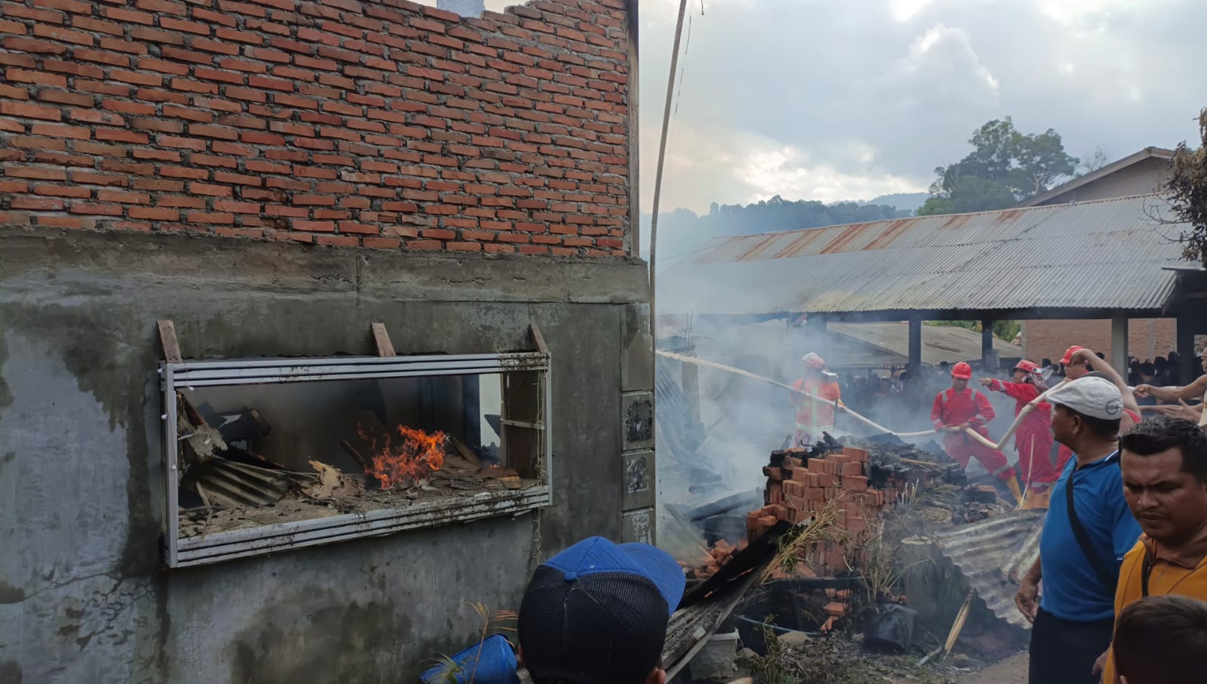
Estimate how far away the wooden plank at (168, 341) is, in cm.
411.3
